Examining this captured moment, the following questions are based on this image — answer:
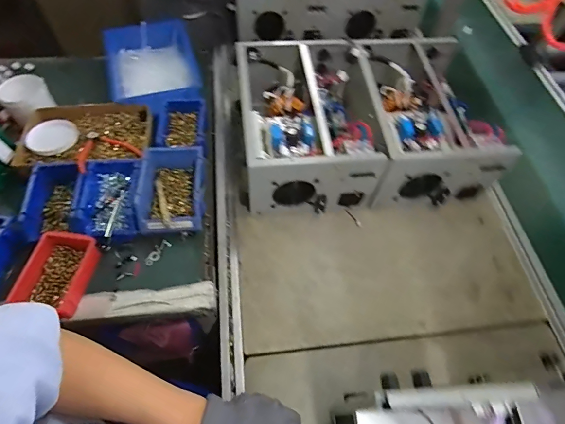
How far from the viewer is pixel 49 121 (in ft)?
2.648

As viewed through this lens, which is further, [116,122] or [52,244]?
[116,122]

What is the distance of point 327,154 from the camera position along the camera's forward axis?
665 mm

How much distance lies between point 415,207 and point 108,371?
68.2 centimetres

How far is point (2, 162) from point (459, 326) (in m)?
0.980

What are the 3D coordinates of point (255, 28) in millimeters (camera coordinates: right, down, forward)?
(-80, -531, 1027)

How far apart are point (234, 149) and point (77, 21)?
1254mm

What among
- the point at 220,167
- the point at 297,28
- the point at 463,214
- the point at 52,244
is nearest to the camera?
the point at 52,244

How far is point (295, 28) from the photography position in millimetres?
1033

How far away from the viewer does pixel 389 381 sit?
421 mm

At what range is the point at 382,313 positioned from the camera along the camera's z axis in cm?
69.3

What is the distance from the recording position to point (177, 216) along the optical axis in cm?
71.1

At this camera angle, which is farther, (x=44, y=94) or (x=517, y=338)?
(x=44, y=94)

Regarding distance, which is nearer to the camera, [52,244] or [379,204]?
[52,244]

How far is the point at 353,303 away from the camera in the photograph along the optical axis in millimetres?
689

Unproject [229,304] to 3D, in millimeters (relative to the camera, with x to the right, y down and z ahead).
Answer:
(-102, 180, 688)

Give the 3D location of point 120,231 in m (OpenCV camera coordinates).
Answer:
(-0.319, 0.039, 0.697)

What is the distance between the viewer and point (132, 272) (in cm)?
69.1

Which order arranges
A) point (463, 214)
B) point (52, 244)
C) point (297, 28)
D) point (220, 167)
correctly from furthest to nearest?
point (297, 28) > point (220, 167) > point (463, 214) > point (52, 244)

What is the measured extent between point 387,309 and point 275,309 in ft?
0.725

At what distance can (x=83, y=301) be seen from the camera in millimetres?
651

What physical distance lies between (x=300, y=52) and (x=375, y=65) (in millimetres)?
216

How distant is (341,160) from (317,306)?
28.0 cm
